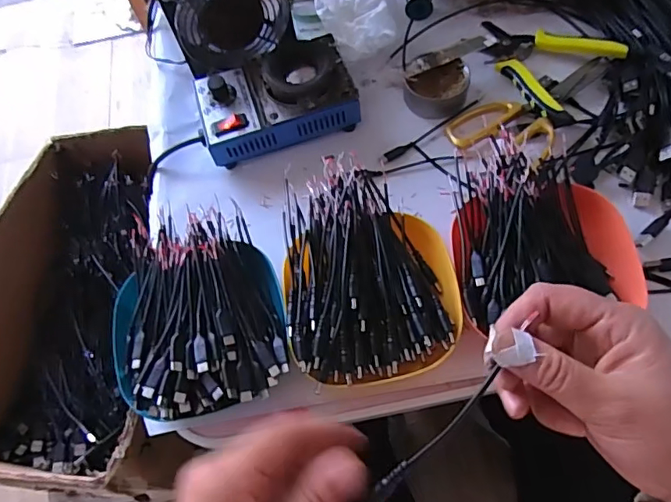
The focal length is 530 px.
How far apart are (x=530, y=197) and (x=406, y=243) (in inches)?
4.08

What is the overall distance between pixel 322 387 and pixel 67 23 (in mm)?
1451

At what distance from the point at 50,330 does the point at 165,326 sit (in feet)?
1.438

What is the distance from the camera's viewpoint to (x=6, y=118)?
1333 millimetres

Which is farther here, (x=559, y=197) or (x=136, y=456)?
(x=136, y=456)

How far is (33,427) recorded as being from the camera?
66.3 cm

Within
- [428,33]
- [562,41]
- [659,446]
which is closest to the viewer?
[659,446]

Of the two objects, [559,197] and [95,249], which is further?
[95,249]

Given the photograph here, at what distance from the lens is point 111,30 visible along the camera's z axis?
141.5 centimetres

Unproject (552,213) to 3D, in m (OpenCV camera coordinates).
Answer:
(0.173, -0.030, 0.419)

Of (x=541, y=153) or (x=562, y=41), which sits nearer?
(x=541, y=153)

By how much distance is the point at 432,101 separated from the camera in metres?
0.518

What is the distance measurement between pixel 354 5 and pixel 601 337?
0.432m

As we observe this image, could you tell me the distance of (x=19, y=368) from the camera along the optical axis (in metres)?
0.711

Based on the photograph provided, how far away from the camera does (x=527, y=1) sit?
0.555 meters

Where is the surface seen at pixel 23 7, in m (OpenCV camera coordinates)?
(-0.885, -0.690, 1.487)

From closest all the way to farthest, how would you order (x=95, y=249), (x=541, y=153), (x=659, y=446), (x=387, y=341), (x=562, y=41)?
(x=659, y=446) < (x=387, y=341) < (x=541, y=153) < (x=562, y=41) < (x=95, y=249)

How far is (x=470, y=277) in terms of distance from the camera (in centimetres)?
41.1

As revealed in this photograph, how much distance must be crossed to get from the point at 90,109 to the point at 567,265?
126.4 centimetres

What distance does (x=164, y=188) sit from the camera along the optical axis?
0.520m

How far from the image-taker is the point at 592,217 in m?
0.427

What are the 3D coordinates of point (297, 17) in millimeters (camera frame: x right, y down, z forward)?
(-43, -267, 601)

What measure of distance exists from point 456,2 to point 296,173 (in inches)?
10.37
